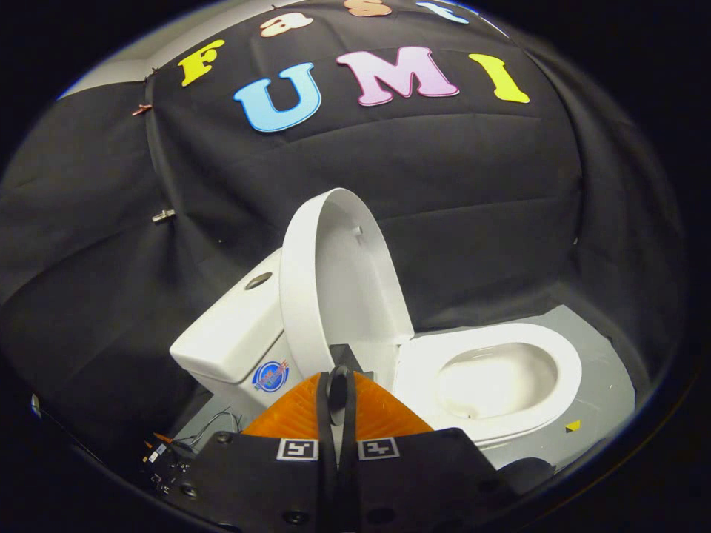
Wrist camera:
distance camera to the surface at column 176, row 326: 0.856m
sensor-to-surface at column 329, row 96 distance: 0.596m
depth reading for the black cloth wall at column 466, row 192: 0.728m
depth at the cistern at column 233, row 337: 0.231m
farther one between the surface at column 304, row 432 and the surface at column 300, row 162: The surface at column 300, row 162
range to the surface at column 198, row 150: 0.693m
